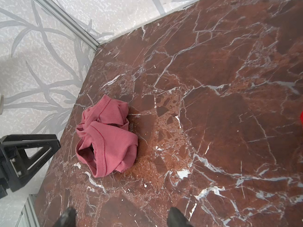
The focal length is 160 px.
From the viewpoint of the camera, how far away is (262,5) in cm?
32.0

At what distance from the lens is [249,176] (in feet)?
0.749

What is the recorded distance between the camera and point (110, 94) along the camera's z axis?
498mm

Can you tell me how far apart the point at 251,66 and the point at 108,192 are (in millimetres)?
353

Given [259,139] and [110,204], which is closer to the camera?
[259,139]

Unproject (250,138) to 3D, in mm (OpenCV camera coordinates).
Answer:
(131, 33, 246)

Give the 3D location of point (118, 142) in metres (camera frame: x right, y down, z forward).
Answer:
(-0.072, 0.058, 0.326)

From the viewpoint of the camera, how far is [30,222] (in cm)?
48.8

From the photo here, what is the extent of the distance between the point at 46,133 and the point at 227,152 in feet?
2.287

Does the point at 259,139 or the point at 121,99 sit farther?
the point at 121,99

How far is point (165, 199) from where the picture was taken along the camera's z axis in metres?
0.271

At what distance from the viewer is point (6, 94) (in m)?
0.512

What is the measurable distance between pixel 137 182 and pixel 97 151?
0.344 feet

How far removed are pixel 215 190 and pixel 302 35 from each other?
0.759ft

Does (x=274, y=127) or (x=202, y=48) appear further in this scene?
(x=202, y=48)

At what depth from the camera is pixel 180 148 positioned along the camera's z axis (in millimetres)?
294

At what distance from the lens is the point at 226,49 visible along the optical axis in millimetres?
324

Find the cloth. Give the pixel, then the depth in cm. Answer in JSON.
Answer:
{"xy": [107, 138], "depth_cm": 33.6}
